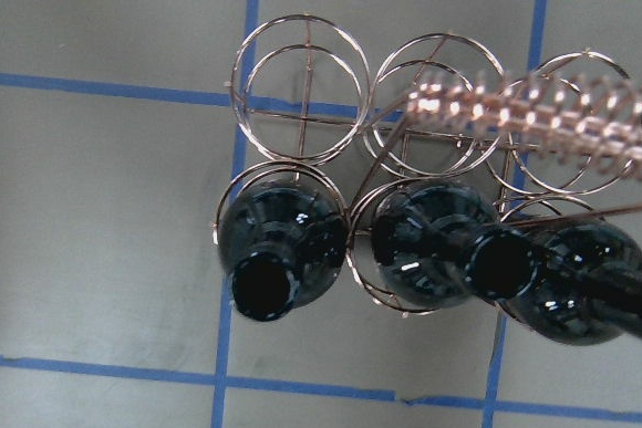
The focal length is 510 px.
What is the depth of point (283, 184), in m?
0.271
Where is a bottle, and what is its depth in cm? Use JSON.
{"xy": [443, 248], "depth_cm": 23.8}
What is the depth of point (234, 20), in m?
0.419
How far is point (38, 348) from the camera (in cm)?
44.3
